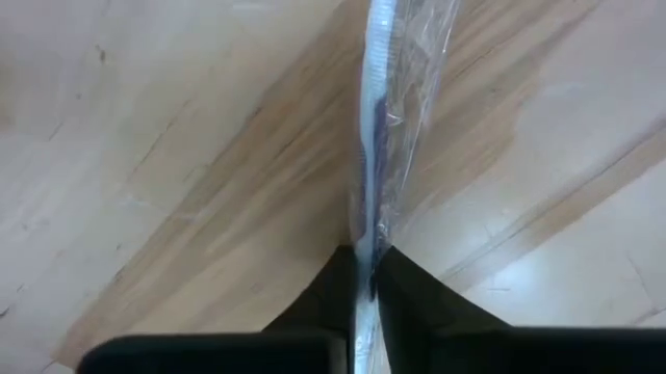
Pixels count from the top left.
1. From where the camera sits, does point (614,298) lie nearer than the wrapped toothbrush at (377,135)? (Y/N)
N
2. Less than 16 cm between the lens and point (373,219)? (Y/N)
Y
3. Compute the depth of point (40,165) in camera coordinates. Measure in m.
0.082 m, roughly.
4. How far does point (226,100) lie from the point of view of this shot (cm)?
The camera is 8.2 cm from point (226,100).
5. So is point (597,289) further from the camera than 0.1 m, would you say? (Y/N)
Y
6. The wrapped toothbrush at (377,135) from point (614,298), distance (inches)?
4.7 in
